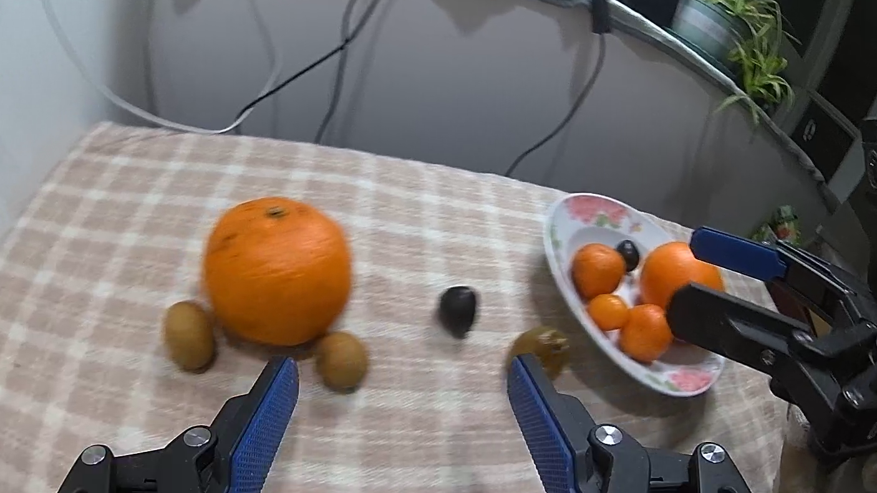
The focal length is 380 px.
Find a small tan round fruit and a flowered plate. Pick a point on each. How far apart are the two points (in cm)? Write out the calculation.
Small tan round fruit: at (340, 356), depth ≈ 16.3 cm
Flowered plate: at (576, 220), depth ≈ 27.3 cm
Offset in the image plane ≈ 17.5 cm
Depth offset = 27.3 − 16.3 = 11.0 cm
Straight-line distance = √(offset in the image plane² + depth offset²) = √(17.5² + 11.0²) = 20.7 cm
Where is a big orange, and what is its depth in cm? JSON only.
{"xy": [274, 257], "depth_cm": 15.0}
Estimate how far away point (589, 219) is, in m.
0.28
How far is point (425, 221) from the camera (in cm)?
26.4
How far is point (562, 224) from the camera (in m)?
0.26
